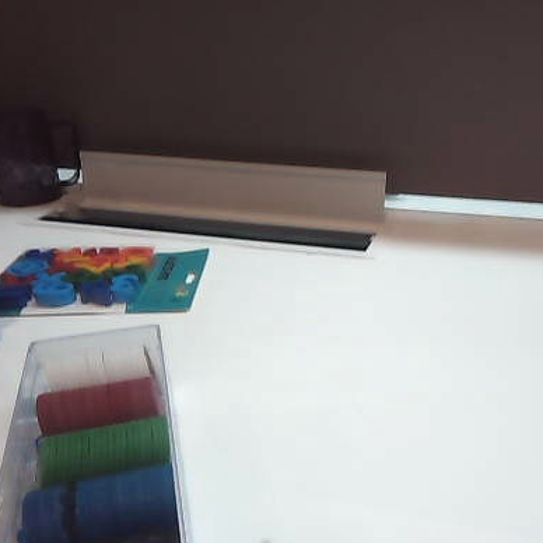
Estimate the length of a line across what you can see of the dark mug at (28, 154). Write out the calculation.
Physical span ≈ 10.4 cm
Edge pixels: (24, 109), (34, 202)
Apparent span = √((34 - 24)² + (202 - 109)²) = 94 px
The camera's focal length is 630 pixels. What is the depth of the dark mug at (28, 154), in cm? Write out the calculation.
Distance from the camera = focal length × physical span / apparent span = 630 × 10.4 / 94 = 69.7 cm
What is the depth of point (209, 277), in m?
0.567
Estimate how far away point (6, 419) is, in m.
0.384
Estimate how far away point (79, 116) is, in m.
0.764
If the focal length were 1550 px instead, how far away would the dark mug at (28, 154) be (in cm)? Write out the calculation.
Distance from the camera = focal length × physical span / apparent span = 1550 × 10.4 / 94 = 171.5 cm
